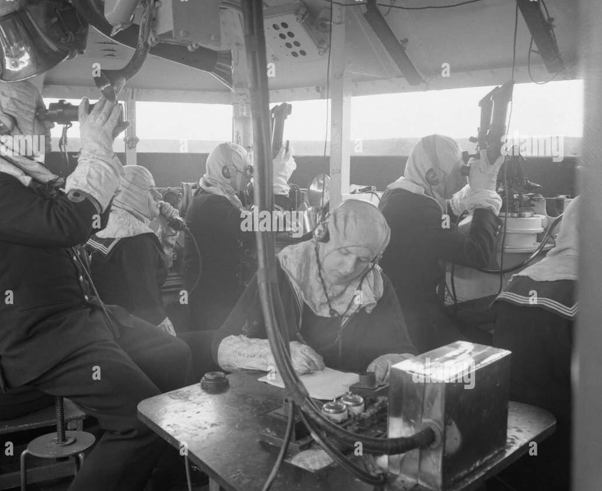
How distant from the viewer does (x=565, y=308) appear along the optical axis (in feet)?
6.13

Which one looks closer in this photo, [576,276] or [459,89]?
[576,276]

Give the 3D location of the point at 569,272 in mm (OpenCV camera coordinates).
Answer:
(853, 87, 1920)

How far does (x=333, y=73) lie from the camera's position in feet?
11.5

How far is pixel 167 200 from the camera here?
171 inches

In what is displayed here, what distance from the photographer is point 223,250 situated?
337 cm

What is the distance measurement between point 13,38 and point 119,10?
371mm

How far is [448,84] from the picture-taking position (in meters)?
3.76

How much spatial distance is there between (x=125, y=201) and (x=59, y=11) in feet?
6.01

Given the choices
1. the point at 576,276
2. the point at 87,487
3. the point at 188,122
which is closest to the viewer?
the point at 87,487

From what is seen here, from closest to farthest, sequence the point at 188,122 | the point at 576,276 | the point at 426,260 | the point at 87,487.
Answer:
the point at 87,487 < the point at 576,276 < the point at 426,260 < the point at 188,122

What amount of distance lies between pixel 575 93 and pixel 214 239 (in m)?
2.11

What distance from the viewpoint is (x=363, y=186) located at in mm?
4379

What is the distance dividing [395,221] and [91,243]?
4.99 feet

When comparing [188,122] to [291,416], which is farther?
[188,122]

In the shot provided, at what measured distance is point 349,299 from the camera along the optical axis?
82.7 inches

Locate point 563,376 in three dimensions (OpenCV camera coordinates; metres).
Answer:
(0.79, 0.40, 1.82)

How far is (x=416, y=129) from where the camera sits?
13.4ft

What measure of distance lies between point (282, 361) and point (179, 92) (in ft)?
13.1

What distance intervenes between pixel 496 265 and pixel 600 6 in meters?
2.01

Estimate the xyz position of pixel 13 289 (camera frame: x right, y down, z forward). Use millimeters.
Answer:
(-849, 129, 1701)

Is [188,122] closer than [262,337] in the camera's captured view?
No

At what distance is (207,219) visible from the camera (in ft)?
11.1
